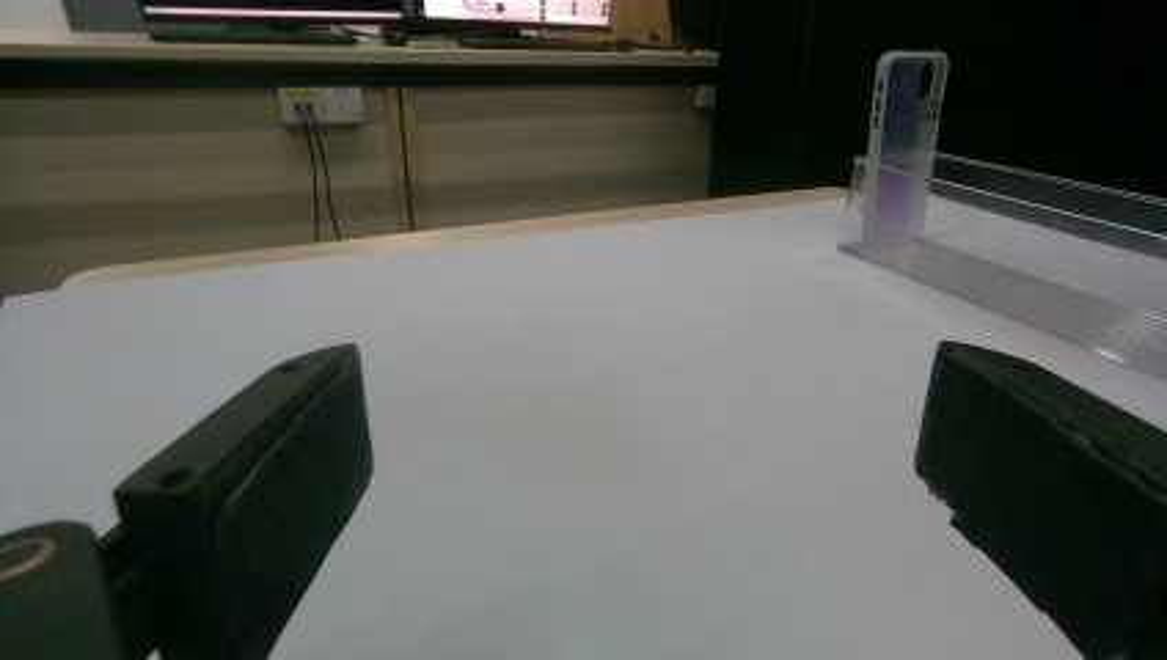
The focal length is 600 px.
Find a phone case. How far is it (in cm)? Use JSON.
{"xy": [912, 70], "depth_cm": 44.7}
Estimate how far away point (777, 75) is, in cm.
141.2
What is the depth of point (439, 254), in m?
0.423
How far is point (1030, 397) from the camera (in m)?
0.075
